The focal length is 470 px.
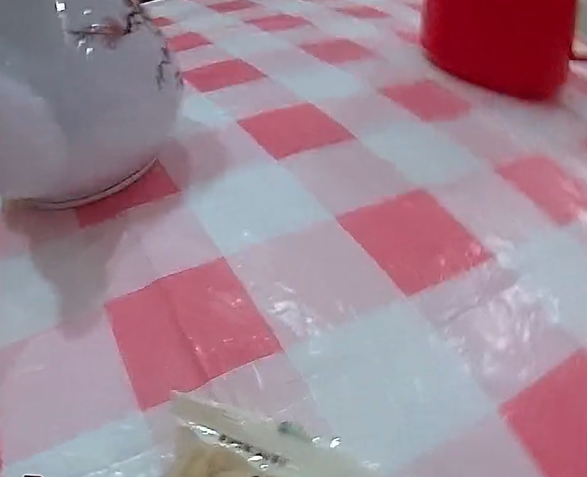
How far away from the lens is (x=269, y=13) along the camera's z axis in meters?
0.50

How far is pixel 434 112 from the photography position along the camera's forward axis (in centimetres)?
30.4

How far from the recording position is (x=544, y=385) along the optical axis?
15.0 centimetres

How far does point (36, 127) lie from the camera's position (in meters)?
0.17

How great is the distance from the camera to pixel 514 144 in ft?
0.91

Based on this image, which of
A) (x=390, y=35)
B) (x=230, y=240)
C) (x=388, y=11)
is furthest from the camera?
(x=388, y=11)

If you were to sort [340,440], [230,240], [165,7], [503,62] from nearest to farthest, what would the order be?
[340,440] < [230,240] < [503,62] < [165,7]

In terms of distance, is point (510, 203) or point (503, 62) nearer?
point (510, 203)

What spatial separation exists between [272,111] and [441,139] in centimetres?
10.7

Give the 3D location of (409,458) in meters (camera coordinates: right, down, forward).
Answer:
(0.038, 0.065, 0.130)

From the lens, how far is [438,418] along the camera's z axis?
0.14 m

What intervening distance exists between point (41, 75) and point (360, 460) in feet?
0.63

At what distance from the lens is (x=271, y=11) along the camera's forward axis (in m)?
0.51

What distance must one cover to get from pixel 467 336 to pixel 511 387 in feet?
0.08

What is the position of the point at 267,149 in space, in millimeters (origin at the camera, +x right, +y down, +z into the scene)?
(-14, -51, 263)

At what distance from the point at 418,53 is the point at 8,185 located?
35.4 centimetres

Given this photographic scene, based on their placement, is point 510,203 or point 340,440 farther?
point 510,203

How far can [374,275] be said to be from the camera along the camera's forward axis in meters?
0.19

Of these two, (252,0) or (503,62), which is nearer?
(503,62)

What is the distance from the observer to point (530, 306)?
7.01 inches

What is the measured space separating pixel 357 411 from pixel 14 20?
205mm

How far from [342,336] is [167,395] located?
0.214 feet

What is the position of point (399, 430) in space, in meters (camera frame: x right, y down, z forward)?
(0.035, 0.059, 0.138)
